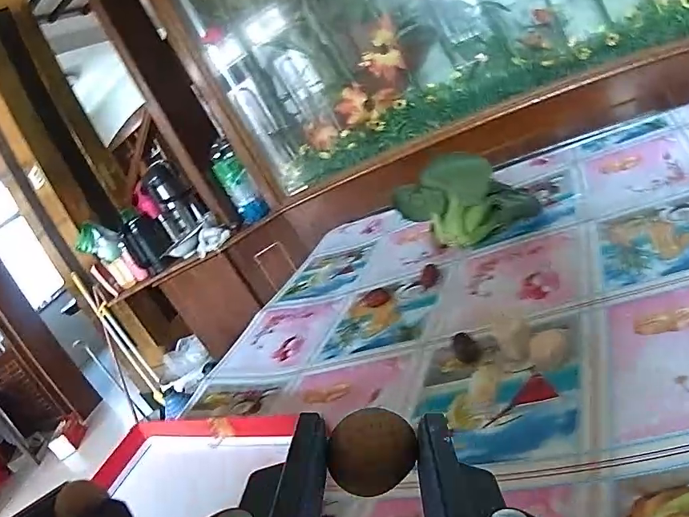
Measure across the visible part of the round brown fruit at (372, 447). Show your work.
Physical size ≈ 2.2 cm
Opposite edges: (372, 407), (372, 497)
Size in the image = 497 − 407 = 90 px
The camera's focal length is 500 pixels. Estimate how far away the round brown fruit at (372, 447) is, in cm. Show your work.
Depth = focal length × physical size / size in the image = 500 × 2.2 / 90 = 12.2 cm
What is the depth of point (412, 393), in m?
0.374
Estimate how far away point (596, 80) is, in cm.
110.9
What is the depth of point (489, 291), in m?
0.446
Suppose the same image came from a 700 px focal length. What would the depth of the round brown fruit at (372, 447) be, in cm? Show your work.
Depth = focal length × physical size / size in the image = 700 × 2.2 / 90 = 17.1 cm
